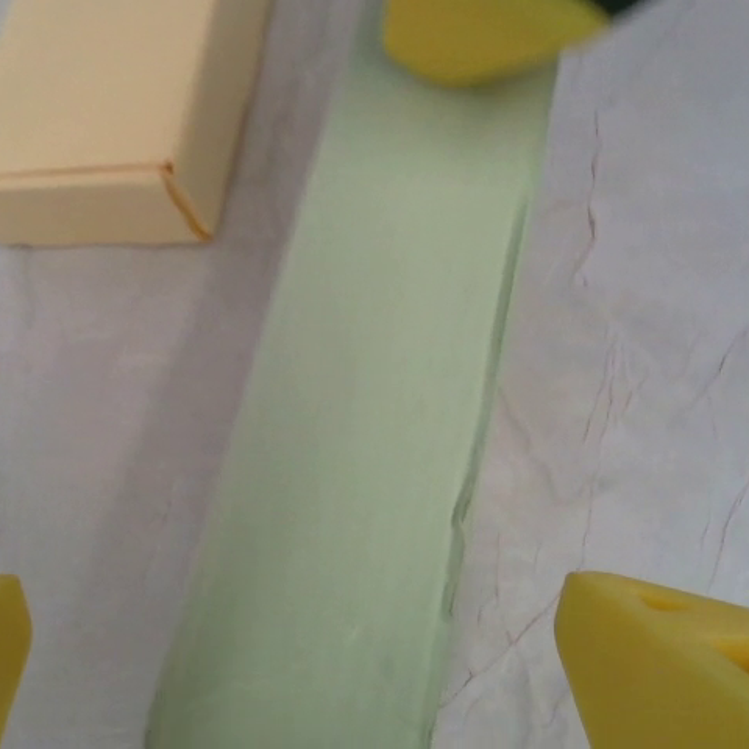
Question: how far left or right do the fingers have to go to be in line with the tan box at 99,139
[A] 67mm to the left
[B] 67mm to the right
Answer: [A]

Question: Which side of the fingers is the green strip at 314,635 on, and how far over in mm? No need to be exact.
Answer: 3mm to the right.

Question: To aim straight at the tan box at 99,139, how far up or down in the gripper's own frame should the gripper travel?
[A] 53mm down
[B] 53mm up
Answer: [B]

Question: how far is the tan box at 99,139 in front of gripper along the direction its pointing
[A] 64mm
[B] 103mm
[C] 165mm
Answer: [C]

